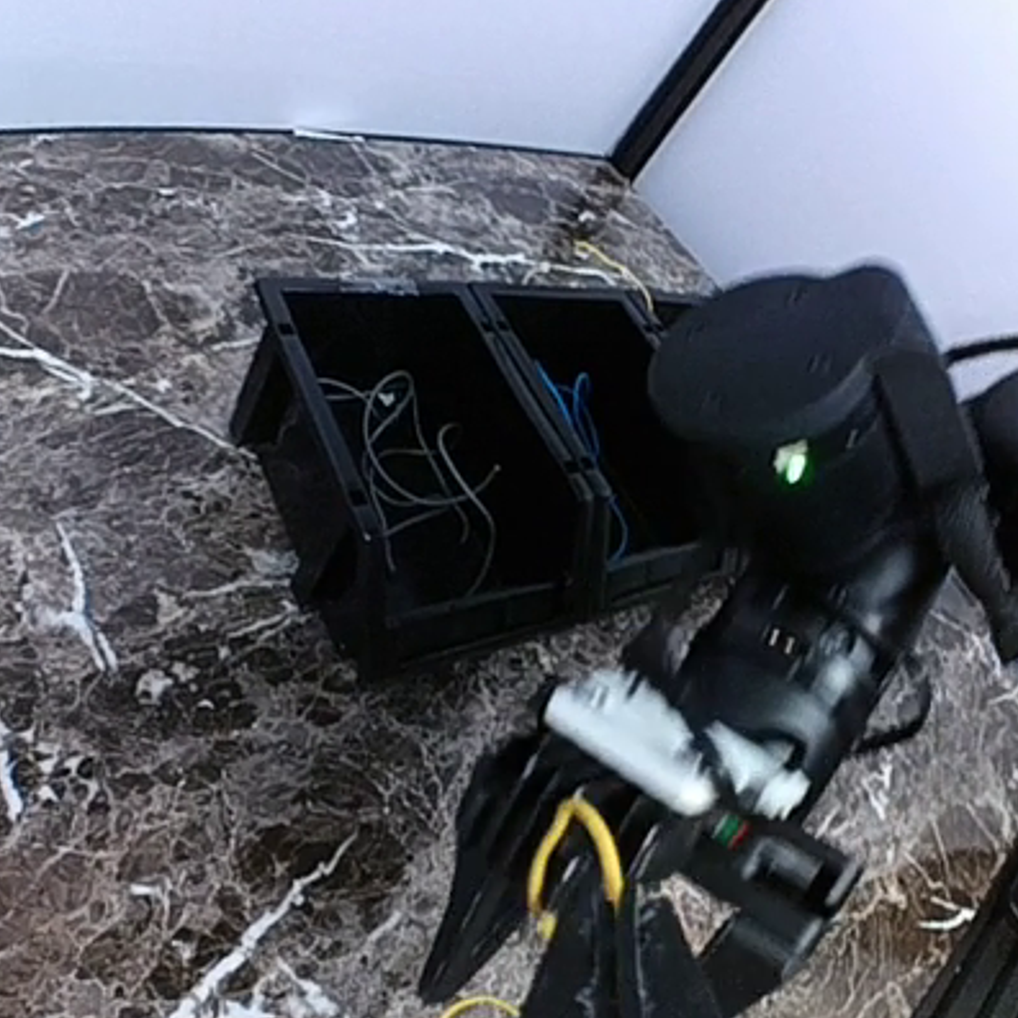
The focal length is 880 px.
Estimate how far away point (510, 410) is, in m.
0.42
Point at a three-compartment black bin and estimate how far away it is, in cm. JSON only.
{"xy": [371, 548], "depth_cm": 31.8}
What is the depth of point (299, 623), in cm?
36.4
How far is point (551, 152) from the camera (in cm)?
86.4
